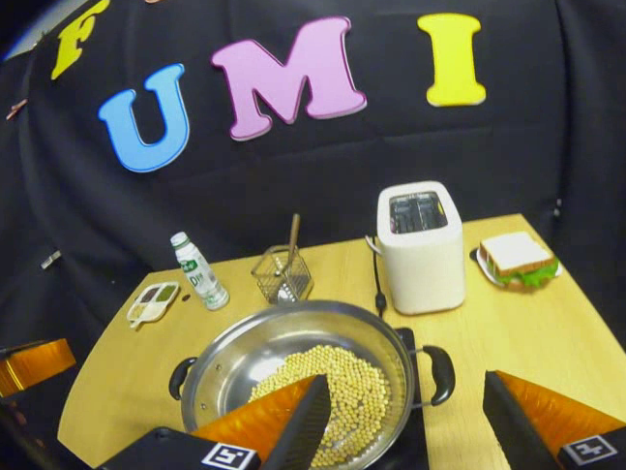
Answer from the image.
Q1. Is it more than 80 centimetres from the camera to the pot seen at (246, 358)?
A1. No.

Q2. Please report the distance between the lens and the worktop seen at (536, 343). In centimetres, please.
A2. 32.9 centimetres.

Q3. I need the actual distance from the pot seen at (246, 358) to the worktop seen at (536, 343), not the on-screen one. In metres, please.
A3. 0.419 metres.

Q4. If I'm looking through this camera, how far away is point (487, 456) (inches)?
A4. 8.7 inches.

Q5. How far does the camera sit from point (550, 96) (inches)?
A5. 23.9 inches.

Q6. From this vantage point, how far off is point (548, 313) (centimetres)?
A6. 36.0 centimetres.

